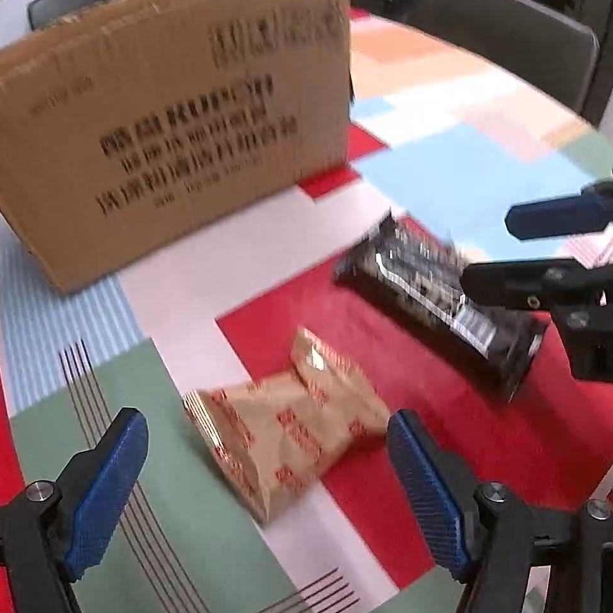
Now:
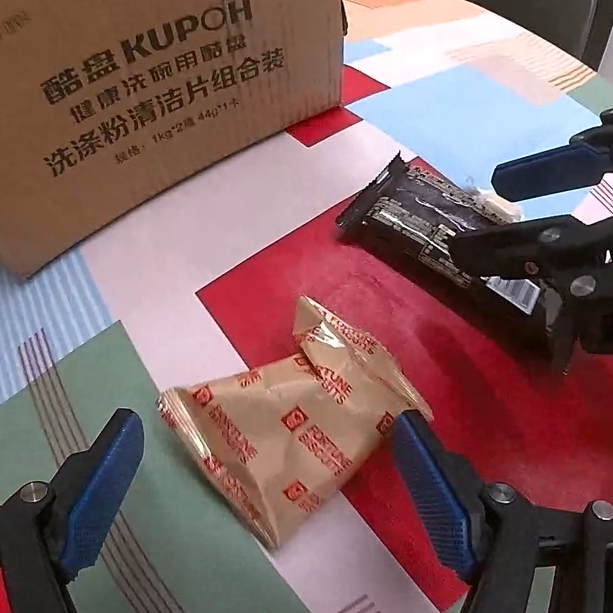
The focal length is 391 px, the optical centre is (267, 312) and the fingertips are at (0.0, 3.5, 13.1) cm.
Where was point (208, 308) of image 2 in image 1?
[224, 333]
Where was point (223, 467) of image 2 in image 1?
[230, 453]
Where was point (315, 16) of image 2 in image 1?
[325, 90]
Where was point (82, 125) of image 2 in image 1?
[130, 174]
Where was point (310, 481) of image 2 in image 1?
[296, 467]
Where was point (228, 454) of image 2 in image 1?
[235, 442]
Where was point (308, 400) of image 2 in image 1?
[297, 405]
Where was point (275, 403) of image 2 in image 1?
[273, 406]
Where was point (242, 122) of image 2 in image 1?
[259, 178]
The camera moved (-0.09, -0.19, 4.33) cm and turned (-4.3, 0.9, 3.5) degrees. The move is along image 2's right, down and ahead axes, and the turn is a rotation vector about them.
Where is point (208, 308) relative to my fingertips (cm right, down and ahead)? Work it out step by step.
Same point in image 1: (224, 333)
Lens distortion: small
Without the rotation = (224, 333) rotated by (4.3, -0.9, -3.5) degrees = (218, 306)
Parallax in x = 218 - 208 = 10 px
Pixels from centre = 218 - 267 = -49 px
Depth = (focal length * move right - pixels from centre * move ahead) / parallax = (391 * (-0.09) - (-49) * 4.33) / 10 = (-35.19 - (-212.17)) / 10 = 176.98 / 10 = 17.7 cm
Right of the camera = (x - centre x) * depth / focal length = (208 - 267) * 17.7 / 391 = -2.7 cm
Down from the camera = (y - centre y) * depth / focal length = (308 - 312) * 17.7 / 391 = -0.2 cm
Offset = (right, down, depth) - fingertips = (-2.7, -0.2, 17.7) - (0.0, 3.5, 13.1) = (-2.7, -3.7, 4.6) cm
Would closing now pinch that exact spot? no
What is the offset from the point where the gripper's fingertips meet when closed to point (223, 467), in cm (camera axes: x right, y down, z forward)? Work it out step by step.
Same point in image 1: (230, 453)
Lens distortion: small
Without the rotation = (230, 453) rotated by (4.3, -0.9, -3.5) degrees = (232, 423)
Parallax in y = 423 - 467 = -44 px
Pixels from centre = 423 - 312 = 111 px
Depth = (focal length * move down - pixels from centre * move ahead) / parallax = (391 * (-0.19) - 111 * 4.33) / (-44) = (-74.29 - 480.63) / (-44) = -554.92 / (-44) = 12.6 cm
Right of the camera ≈ -1.5 cm
Down from the camera ≈ 5.3 cm
Offset = (right, down, depth) - fingertips = (-1.5, 5.3, 12.6) - (0.0, 3.5, 13.1) = (-1.5, 1.8, -0.5) cm
Would closing now pinch that exact spot? maybe
